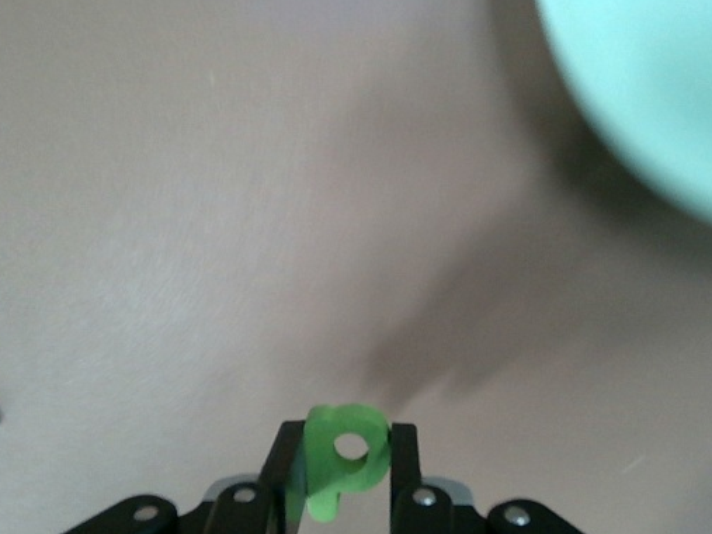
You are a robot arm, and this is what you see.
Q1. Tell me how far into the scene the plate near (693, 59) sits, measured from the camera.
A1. ~0.168 meters

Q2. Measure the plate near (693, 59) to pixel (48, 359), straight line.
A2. ~0.248 meters

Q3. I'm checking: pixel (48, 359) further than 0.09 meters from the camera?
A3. yes

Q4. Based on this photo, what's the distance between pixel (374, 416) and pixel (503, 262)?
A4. ~0.075 meters

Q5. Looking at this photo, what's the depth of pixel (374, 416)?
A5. ~0.151 meters

